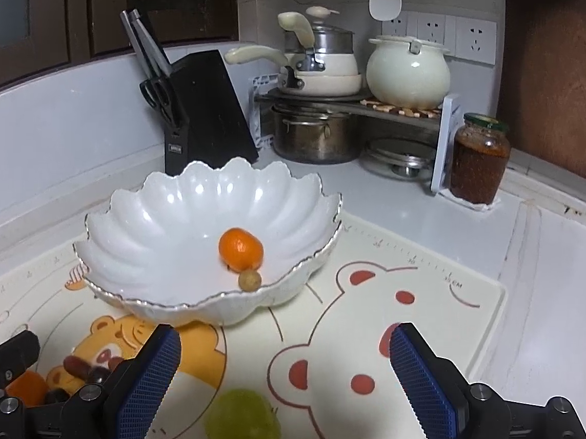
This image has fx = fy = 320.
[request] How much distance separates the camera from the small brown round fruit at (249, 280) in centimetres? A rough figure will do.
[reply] 29cm.
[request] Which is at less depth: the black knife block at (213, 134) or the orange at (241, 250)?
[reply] The orange.
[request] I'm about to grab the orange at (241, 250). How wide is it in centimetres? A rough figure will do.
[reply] 5cm.
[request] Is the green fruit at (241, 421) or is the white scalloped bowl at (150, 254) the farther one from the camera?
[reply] The white scalloped bowl.
